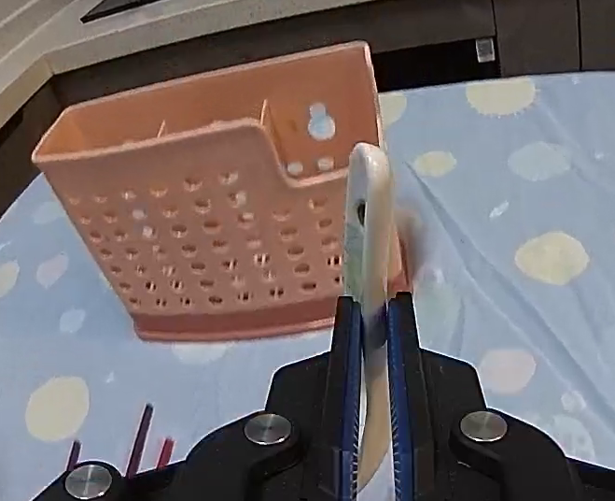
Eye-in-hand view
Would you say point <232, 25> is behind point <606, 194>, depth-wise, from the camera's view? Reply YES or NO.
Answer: YES
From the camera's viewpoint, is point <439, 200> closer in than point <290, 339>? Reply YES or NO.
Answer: NO
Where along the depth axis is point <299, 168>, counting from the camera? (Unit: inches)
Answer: Approx. 13.4 inches
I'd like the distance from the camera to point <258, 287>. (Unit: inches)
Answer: Approx. 12.9 inches
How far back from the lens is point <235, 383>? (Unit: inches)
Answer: Approx. 13.0 inches
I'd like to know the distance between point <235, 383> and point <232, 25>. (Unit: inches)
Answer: Approx. 22.0 inches
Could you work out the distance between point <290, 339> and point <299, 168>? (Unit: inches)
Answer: Approx. 4.0 inches
